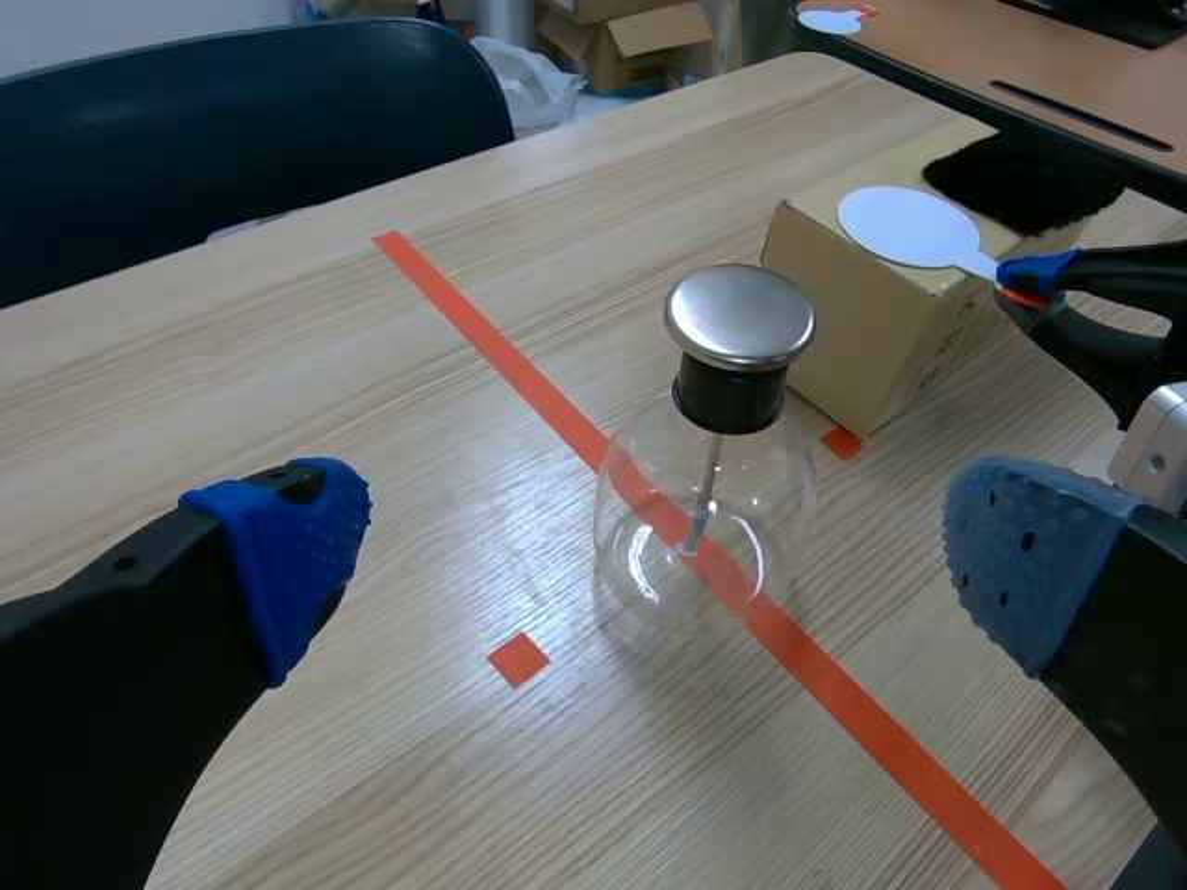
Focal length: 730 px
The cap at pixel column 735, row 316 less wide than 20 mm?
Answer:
no
